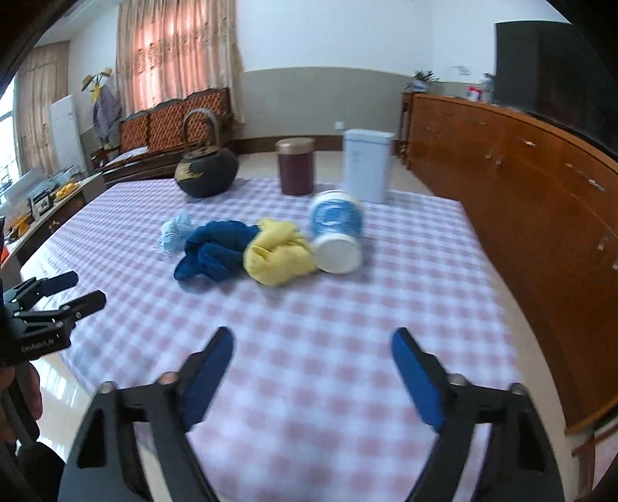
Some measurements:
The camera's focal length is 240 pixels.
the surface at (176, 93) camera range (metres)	1.811
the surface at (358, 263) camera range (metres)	0.255
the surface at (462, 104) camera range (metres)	0.957
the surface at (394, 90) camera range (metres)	1.867
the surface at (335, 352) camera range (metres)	0.194
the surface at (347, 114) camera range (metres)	2.116
